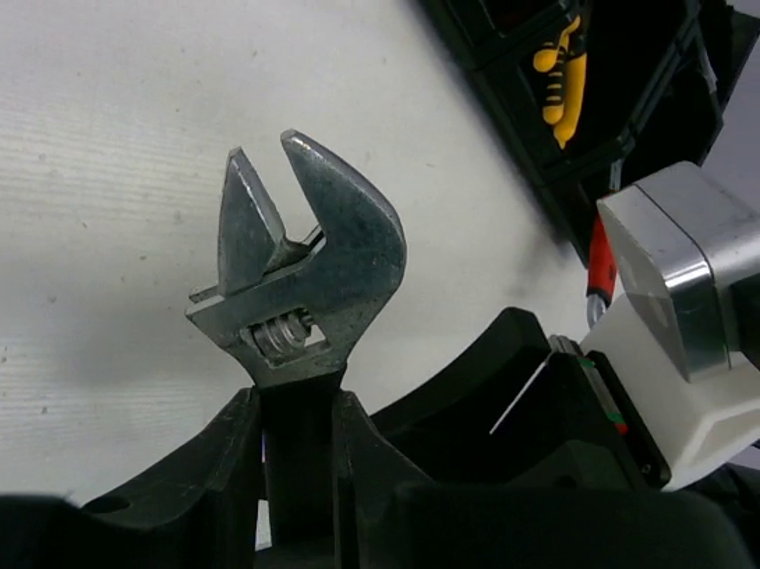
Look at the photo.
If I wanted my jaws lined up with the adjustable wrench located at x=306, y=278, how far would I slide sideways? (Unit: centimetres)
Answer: Right 0.3cm.
